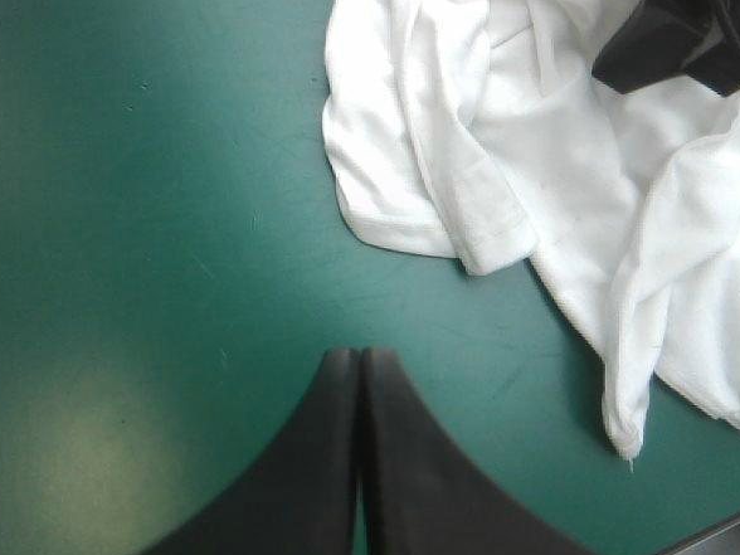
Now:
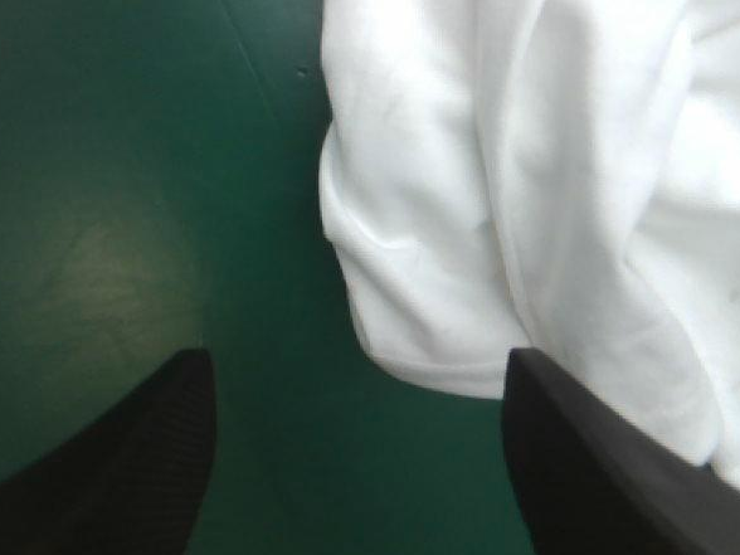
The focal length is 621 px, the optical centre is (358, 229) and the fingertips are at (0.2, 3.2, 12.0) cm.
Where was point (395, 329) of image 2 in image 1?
[362, 193]
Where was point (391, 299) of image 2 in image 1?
[359, 175]
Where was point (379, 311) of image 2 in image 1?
[352, 184]
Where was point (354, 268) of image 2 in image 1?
[339, 162]
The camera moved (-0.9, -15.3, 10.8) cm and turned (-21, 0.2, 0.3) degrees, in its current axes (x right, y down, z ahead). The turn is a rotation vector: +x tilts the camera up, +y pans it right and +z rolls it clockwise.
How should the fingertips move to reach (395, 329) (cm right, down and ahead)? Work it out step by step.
In image 1: (362, 193)
Lens distortion: small
Without the rotation = (362, 193) rotated by (21, -0.2, -0.3) degrees = (359, -52)
Parallax in y = -52 - 329 = -381 px
Pixels from centre = -52 - 229 = -281 px
Depth = (focal length × move down - pixels from centre × move ahead) / parallax = (621 × (-15.3) - (-281) × 10.8) / (-381) = (-9501.3 - (-3034.8)) / (-381) = -6466.5 / (-381) = 17.0 cm
Right of the camera = (x - centre x) × depth / focal length = (395 - 358) × 17.0 / 621 = 1.0 cm
Down from the camera = (y - centre y) × depth / focal length = (329 - 229) × 17.0 / 621 = 2.7 cm
Offset = (right, down, depth) - fingertips = (1.0, 2.7, 17.0) - (0.2, 3.2, 12.0) = (0.8, -0.5, 5.0) cm
If I closed now, would that point be between the fingertips? no
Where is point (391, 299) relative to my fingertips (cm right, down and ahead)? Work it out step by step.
In image 1: (359, 175)
Lens distortion: small
Without the rotation = (359, 175) rotated by (21, -0.2, -0.3) degrees = (356, -73)
Parallax in y = -73 - 299 = -372 px
Pixels from centre = -73 - 229 = -302 px
Depth = (focal length × move down - pixels from centre × move ahead) / parallax = (621 × (-15.3) - (-302) × 10.8) / (-372) = (-9501.3 - (-3261.6)) / (-372) = -6239.7 / (-372) = 16.8 cm
Right of the camera = (x - centre x) × depth / focal length = (391 - 358) × 16.8 / 621 = 0.9 cm
Down from the camera = (y - centre y) × depth / focal length = (299 - 229) × 16.8 / 621 = 1.9 cm
Offset = (right, down, depth) - fingertips = (0.9, 1.9, 16.8) - (0.2, 3.2, 12.0) = (0.7, -1.3, 4.8) cm
If I closed now, would that point be between the fingertips? no
